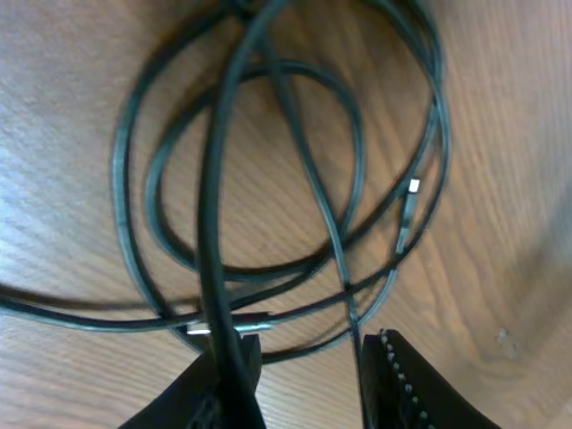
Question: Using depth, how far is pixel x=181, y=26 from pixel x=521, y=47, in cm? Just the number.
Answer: 17.1

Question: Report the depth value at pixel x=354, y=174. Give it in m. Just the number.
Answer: 0.179

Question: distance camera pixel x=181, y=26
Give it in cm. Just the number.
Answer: 11.9

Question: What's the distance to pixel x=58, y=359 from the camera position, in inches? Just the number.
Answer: 6.1

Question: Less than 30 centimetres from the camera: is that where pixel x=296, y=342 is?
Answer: Yes.

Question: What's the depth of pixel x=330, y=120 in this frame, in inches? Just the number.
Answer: 6.3

